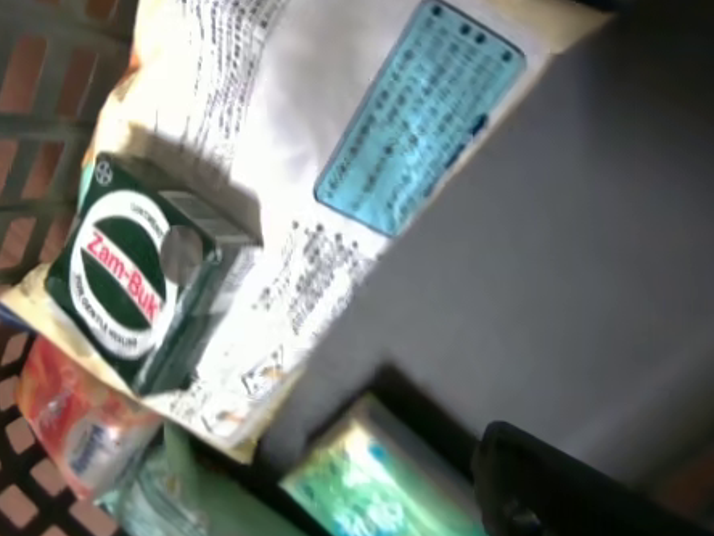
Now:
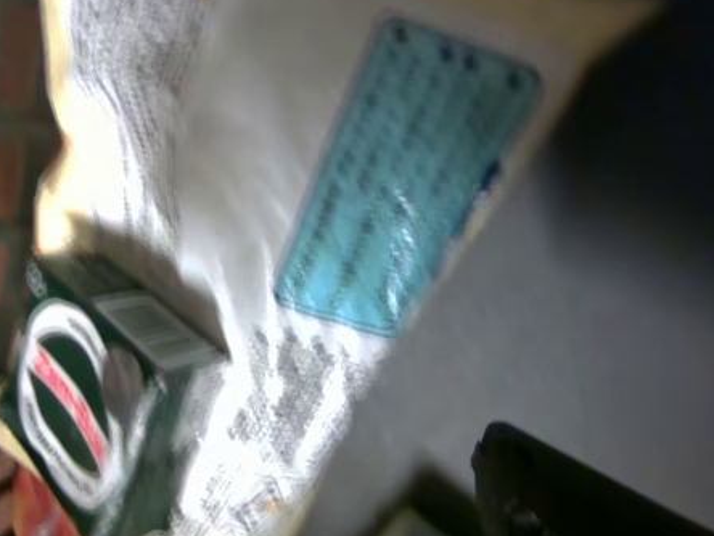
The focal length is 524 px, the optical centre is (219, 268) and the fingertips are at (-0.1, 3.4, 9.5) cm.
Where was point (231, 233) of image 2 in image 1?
[287, 143]
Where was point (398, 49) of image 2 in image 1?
[433, 20]
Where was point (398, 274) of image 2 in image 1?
[404, 189]
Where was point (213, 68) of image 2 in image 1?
[296, 12]
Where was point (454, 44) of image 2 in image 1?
[471, 23]
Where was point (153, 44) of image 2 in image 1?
out of view
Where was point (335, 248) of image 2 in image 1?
[364, 163]
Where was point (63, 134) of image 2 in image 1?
[136, 52]
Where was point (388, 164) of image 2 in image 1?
[411, 105]
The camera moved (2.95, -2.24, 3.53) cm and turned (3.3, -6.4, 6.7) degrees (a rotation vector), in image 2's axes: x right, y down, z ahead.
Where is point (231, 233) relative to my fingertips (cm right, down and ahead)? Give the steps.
Same point in image 1: (287, 143)
Lens distortion: small
Without the rotation = (287, 143) rotated by (-3.3, 6.4, -6.7) degrees = (333, 162)
Disparity in x = 333 − 231 = 102 px
Pixels from centre = 333 − 219 = 114 px
Depth = (focal length × move right − pixels from centre × move ahead) / disparity = (524 × 2.95 − 114 × 3.53) / 102 = (1545.8 − 402.42) / 102 = 1143.38 / 102 = 11.2 cm
Right of the camera = (x − centre x) × depth / focal length = (231 − 219) × 11.2 / 524 = 0.3 cm
Down from the camera = (y − centre y) × depth / focal length = (233 − 268) × 11.2 / 524 = -0.7 cm
From the fingertips = (right, down, depth) − fingertips = (0.3, -0.7, 11.2) − (-0.1, 3.4, 9.5) = (0.4, -4.1, 1.7) cm
Would closing now pinch that exact spot? no
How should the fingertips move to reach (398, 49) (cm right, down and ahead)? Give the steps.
Same point in image 1: (433, 20)
Lens distortion: small
Without the rotation = (433, 20) rotated by (-3.3, 6.4, -6.7) degrees = (468, 18)
Disparity in x = 468 − 398 = 70 px
Pixels from centre = 468 − 219 = 249 px
Depth = (focal length × move right − pixels from centre × move ahead) / disparity = (524 × 2.95 − 249 × 3.53) / 70 = (1545.8 − 878.97) / 70 = 666.83 / 70 = 9.5 cm
Right of the camera = (x − centre x) × depth / focal length = (398 − 219) × 9.5 / 524 = 3.2 cm
Down from the camera = (y − centre y) × depth / focal length = (49 − 268) × 9.5 / 524 = -4.0 cm
From the fingertips = (right, down, depth) − fingertips = (3.2, -4.0, 9.5) − (-0.1, 3.4, 9.5) = (3.3, -7.4, 0.0) cm
Would closing now pinch that exact spot? no
